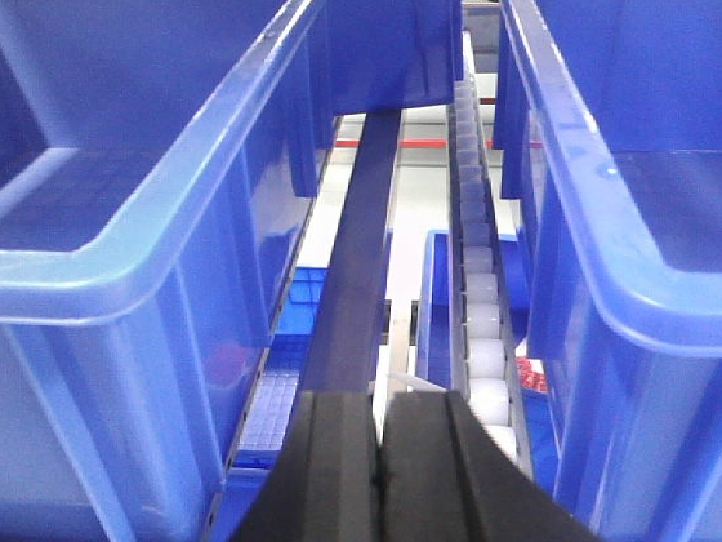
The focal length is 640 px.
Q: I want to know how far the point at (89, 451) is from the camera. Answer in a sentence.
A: Seen from the camera, the point at (89, 451) lies at a depth of 24.4 cm.
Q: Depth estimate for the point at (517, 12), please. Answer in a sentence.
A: In camera coordinates, the point at (517, 12) has a depth of 40.8 cm.
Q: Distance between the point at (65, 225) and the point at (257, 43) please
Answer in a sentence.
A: The Euclidean distance from the point at (65, 225) to the point at (257, 43) measures 27.8 cm.
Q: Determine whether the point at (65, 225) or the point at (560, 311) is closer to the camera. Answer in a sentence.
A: Depth-wise, of the point at (65, 225) and the point at (560, 311), the nearer is the point at (560, 311).
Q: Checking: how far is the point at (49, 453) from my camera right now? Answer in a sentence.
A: The point at (49, 453) sits 25.0 cm from the camera.
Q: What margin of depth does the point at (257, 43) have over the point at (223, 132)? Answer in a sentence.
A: Along the optical axis, the point at (257, 43) is offset behind the point at (223, 132) by 10.1 cm.
